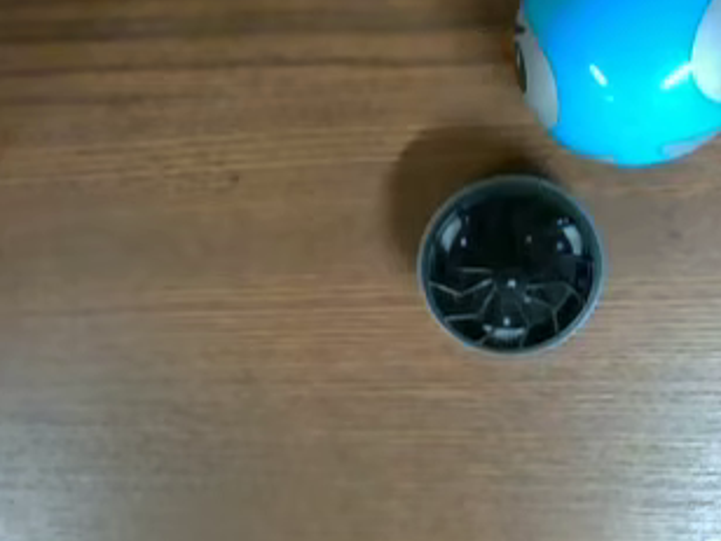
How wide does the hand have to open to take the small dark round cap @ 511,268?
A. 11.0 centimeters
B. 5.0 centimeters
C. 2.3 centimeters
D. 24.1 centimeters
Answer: B. 5.0 centimeters
